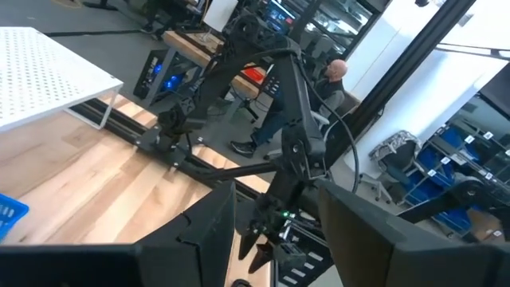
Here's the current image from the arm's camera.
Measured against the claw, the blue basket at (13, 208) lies left.
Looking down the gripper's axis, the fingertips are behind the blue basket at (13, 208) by 19.8 cm.
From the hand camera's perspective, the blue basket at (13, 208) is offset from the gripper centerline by 14.2 cm down.
